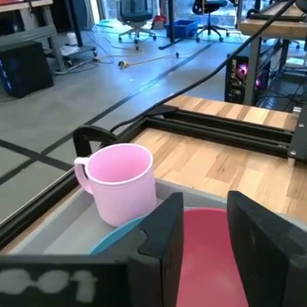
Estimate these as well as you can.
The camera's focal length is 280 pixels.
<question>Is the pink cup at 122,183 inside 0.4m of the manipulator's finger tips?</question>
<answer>yes</answer>
